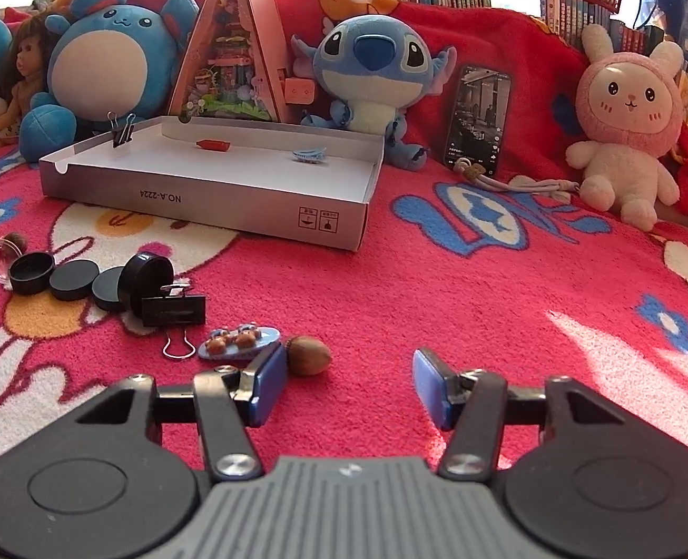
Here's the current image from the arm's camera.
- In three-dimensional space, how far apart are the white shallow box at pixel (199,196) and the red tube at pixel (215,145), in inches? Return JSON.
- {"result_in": 7.9}
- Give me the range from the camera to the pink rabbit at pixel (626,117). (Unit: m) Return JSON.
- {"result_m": 0.382}
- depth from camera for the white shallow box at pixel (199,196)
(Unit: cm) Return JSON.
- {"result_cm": 25.9}
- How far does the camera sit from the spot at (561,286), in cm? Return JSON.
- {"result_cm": 26.3}
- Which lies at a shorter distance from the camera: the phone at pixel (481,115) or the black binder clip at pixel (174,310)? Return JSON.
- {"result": "black binder clip"}
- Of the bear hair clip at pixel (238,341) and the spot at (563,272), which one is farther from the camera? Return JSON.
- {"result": "spot at (563,272)"}
